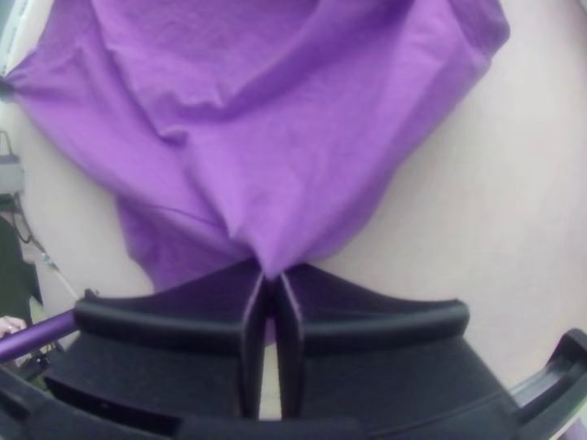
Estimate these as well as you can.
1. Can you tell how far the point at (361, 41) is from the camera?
Approx. 128 mm.
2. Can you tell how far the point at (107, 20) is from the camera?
Approx. 165 mm.
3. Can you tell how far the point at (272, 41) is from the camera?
Approx. 145 mm.
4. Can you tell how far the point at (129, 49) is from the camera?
Approx. 164 mm.
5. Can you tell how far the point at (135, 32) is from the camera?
Approx. 165 mm.
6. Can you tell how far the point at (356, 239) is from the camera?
Approx. 163 mm.
